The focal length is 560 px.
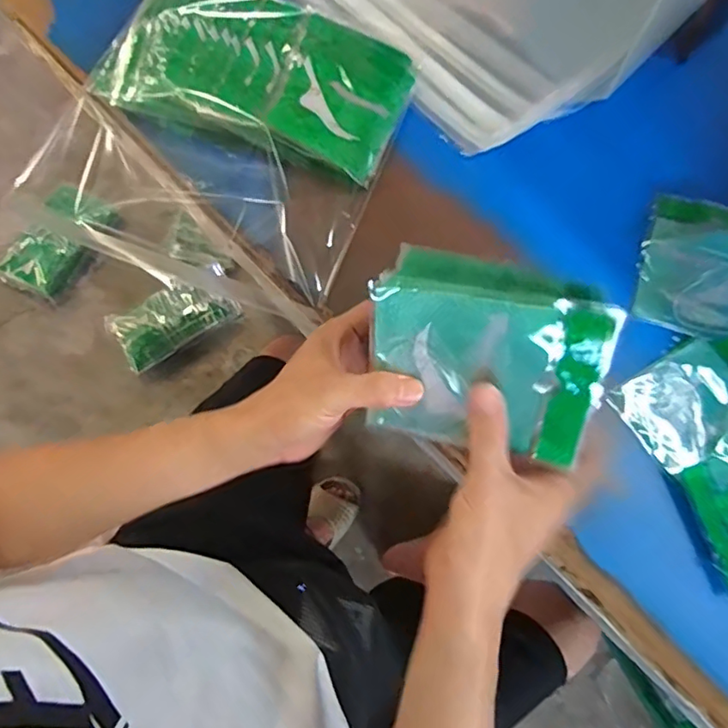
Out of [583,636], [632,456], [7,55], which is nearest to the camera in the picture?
[632,456]

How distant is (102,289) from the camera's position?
1.33m

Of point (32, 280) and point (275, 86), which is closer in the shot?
point (275, 86)

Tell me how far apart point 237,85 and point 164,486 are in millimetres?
370

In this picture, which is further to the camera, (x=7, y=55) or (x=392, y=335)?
(x=7, y=55)

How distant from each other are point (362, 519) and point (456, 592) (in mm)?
944

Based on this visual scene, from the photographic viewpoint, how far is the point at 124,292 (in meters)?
1.32

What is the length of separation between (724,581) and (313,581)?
0.37 meters

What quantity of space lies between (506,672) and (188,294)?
992mm

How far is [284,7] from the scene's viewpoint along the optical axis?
0.55 meters

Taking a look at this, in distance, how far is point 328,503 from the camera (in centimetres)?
108.7

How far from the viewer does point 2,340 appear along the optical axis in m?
1.31

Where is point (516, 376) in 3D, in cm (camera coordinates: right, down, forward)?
(9.2, 0.8, 33.9)

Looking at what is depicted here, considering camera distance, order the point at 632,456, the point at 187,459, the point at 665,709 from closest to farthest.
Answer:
the point at 187,459 < the point at 632,456 < the point at 665,709

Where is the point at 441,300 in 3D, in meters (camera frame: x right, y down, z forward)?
(0.046, -0.037, 0.332)

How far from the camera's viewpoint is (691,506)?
1.459 ft

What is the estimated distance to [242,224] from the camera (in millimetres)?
533

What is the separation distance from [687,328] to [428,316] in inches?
11.86

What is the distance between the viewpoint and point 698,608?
0.42 meters

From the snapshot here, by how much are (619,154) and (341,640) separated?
0.58 m

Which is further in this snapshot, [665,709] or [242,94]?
[665,709]

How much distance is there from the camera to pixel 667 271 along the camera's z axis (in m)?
0.52

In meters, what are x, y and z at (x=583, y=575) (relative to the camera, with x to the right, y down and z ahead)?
(0.174, 0.168, 0.443)
